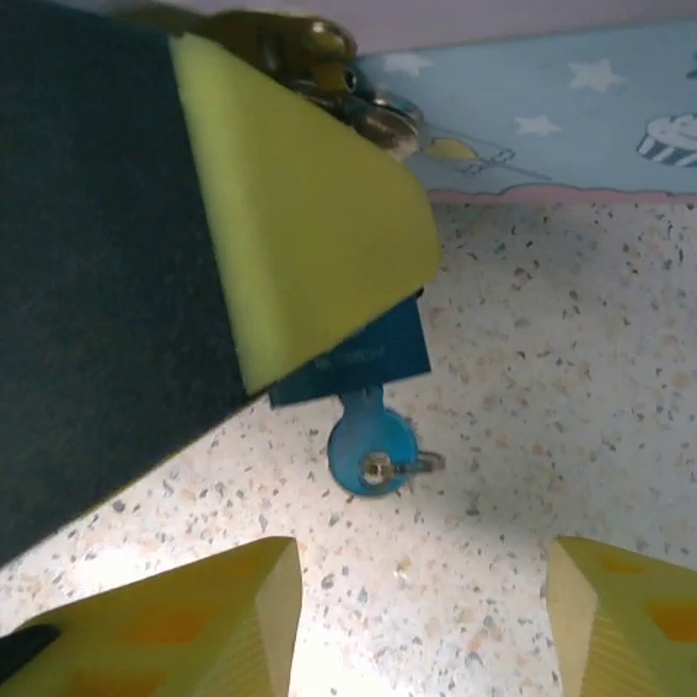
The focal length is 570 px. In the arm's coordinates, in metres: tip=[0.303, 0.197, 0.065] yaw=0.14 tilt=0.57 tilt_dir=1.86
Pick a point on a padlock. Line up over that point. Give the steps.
Padlock: at (289, 44)
Where the gripper would land: (443, 511)
Offset right in the picture ≈ -0.013 m
Offset up in the picture ≈ 0.073 m
Picture right, in the arm's axes = (cos(yaw), sin(yaw)) = (cos(0.14), sin(0.14)) = (0.990, 0.140)
Picture up, in the arm's axes = (-sin(yaw), cos(yaw)) = (-0.140, 0.990)
Move = offset right · picture right + offset up · picture up = -0.013 · (0.990, 0.140) + 0.073 · (-0.140, 0.990) = (-0.023, 0.070) m
Target = tip + move = (0.303, 0.197) + (-0.023, 0.070) = (0.280, 0.267) m
Distance to move = √((-0.023)² + 0.070²) = 0.074 m
Already lined up (within 0.02 m)? 0.074 ≥ 0.02, so no
